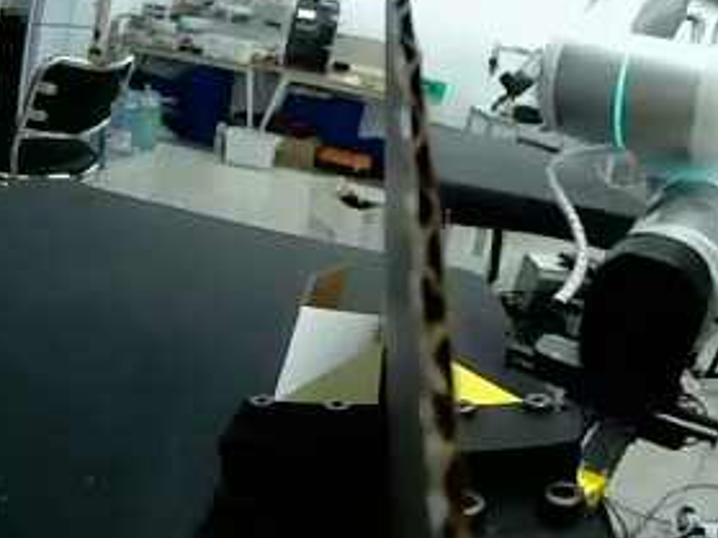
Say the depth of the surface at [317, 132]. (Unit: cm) 434.8 centimeters
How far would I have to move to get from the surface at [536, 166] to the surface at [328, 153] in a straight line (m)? 2.760 meters
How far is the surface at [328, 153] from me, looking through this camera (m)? 4.304 meters
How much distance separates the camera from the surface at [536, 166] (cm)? 174.7 centimeters
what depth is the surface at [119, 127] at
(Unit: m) 3.472 meters
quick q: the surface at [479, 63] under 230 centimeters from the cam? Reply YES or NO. NO
